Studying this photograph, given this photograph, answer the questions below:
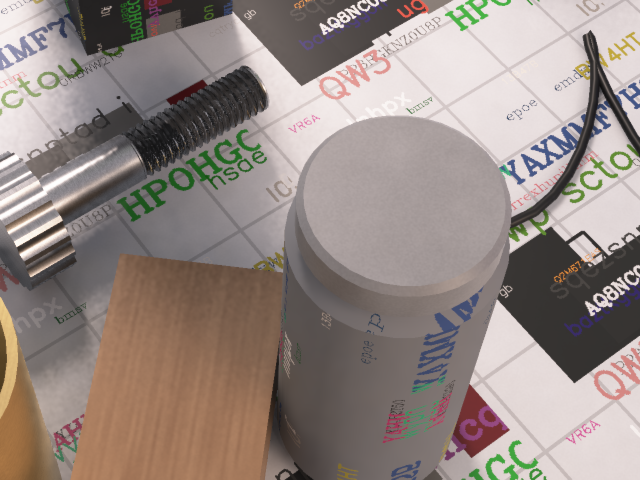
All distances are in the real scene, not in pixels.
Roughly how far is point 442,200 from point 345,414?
0.083 meters

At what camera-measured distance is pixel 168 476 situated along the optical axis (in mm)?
421

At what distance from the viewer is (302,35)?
1.866 ft

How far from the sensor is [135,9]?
0.545m

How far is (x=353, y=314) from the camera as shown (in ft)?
1.167

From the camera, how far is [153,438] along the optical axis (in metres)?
0.428

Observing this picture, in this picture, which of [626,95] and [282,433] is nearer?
[282,433]

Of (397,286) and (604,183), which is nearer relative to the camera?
(397,286)

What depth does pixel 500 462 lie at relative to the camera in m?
0.471

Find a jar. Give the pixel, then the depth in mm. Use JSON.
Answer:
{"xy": [387, 296], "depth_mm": 342}

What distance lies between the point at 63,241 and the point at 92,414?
2.80 inches

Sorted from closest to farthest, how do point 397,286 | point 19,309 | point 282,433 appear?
point 397,286, point 282,433, point 19,309

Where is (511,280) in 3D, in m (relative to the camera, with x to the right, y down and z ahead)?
(0.073, 0.015, 0.510)

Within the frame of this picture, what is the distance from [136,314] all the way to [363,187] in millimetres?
126

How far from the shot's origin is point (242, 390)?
0.438 metres

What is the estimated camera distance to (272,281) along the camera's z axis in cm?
46.0

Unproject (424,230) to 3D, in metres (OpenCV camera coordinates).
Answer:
(0.027, -0.002, 0.350)

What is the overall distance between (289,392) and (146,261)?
0.075 m
